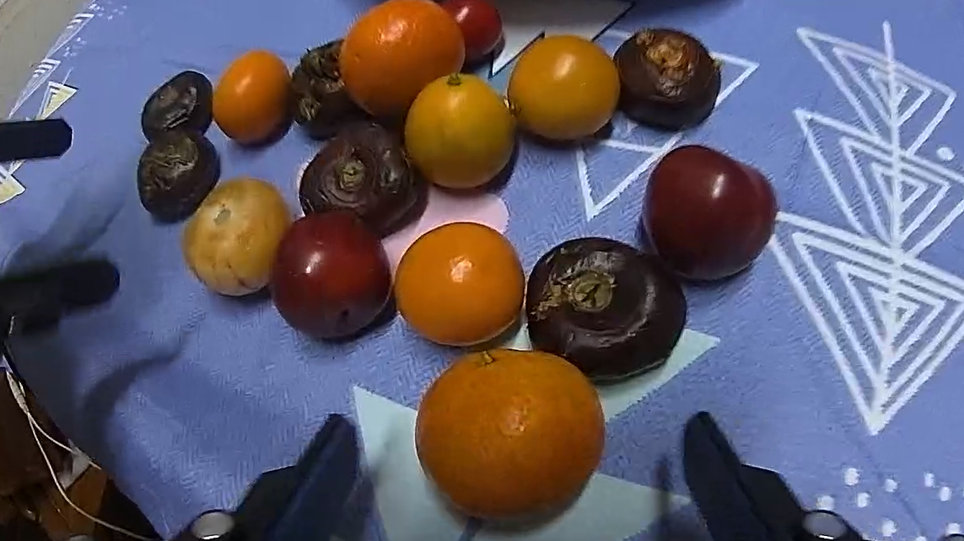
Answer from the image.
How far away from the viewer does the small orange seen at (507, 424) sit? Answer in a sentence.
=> The z-distance from the camera to the small orange seen at (507, 424) is 11.1 cm.
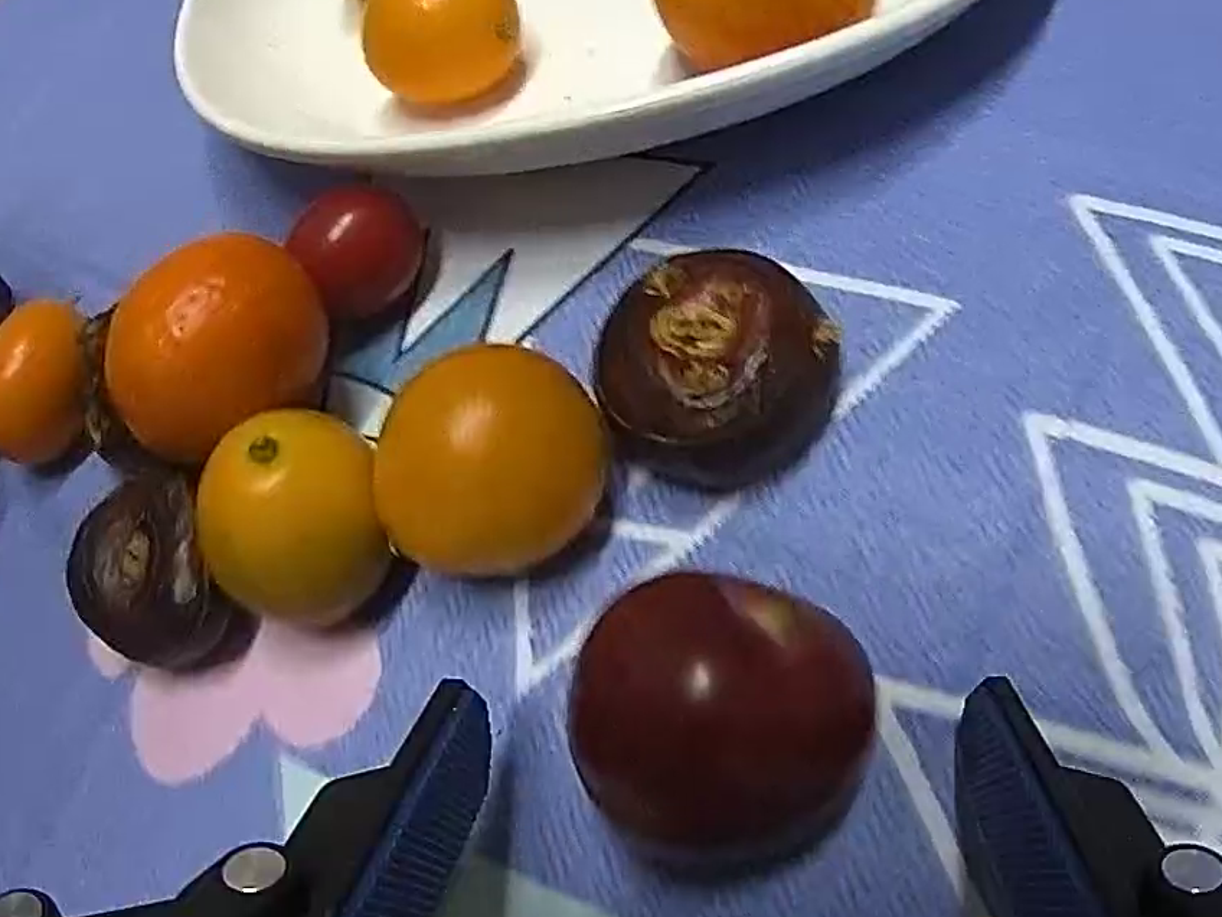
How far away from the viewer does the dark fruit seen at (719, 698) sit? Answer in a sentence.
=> The z-distance from the camera to the dark fruit seen at (719, 698) is 10.1 cm.
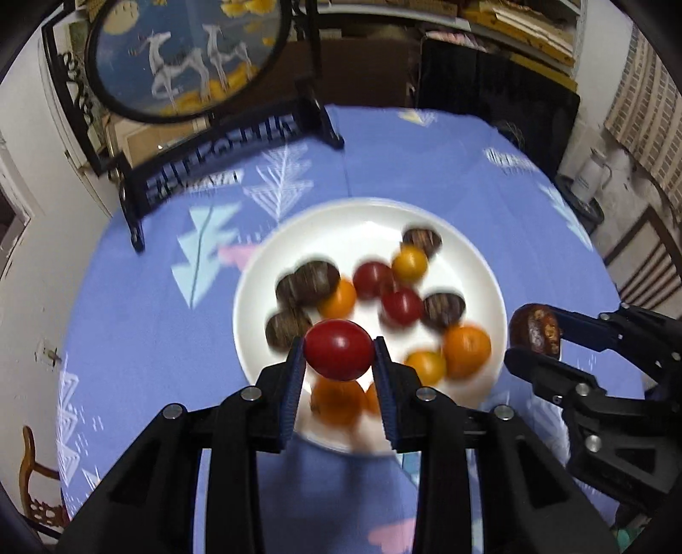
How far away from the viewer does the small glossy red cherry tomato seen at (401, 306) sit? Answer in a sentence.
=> The z-distance from the camera to the small glossy red cherry tomato seen at (401, 306) is 21.5 cm.
